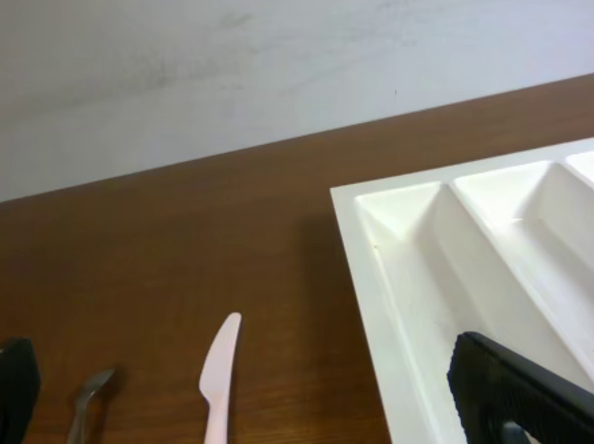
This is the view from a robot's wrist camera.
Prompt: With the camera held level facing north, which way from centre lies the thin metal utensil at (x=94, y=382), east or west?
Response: west

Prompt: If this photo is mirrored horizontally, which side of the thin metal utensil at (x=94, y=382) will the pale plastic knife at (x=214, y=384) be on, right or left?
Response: left

